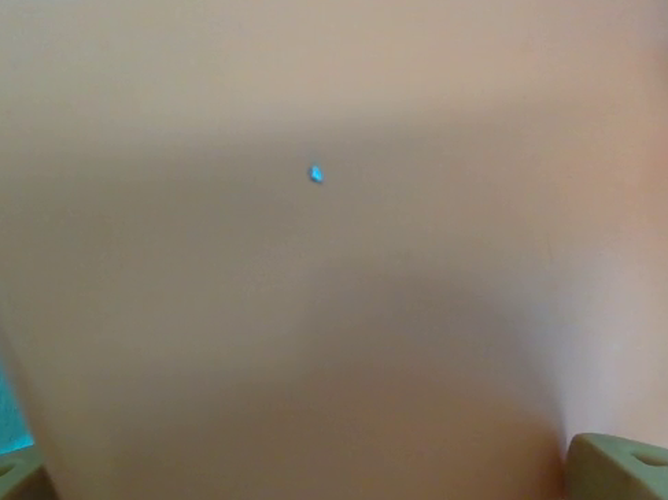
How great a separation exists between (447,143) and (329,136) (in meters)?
0.020

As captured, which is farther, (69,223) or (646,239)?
(646,239)

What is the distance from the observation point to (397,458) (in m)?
0.088

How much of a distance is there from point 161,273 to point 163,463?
2.7 centimetres

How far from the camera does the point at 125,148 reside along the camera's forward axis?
7.0cm

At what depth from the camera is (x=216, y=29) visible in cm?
7.3

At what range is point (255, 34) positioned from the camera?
7.5cm

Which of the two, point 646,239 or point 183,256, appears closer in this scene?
point 183,256

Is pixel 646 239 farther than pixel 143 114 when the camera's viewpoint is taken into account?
Yes

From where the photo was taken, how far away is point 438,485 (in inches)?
3.59

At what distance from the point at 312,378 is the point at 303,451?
0.038 ft

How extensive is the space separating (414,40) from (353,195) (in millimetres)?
26

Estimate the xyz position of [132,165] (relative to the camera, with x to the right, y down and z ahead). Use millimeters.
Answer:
(-27, -11, 71)

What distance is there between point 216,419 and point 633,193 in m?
0.086

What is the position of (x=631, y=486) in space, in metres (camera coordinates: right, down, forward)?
(0.042, 0.033, 0.075)

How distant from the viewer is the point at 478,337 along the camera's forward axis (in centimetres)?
9.2

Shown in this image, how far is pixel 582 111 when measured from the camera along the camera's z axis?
0.319 ft

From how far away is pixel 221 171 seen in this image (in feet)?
0.246

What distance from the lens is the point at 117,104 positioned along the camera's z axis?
0.069m

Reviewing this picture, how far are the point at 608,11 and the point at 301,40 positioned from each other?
0.059 metres

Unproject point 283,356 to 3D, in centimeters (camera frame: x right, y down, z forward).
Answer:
(-0.8, 1.6, 8.0)
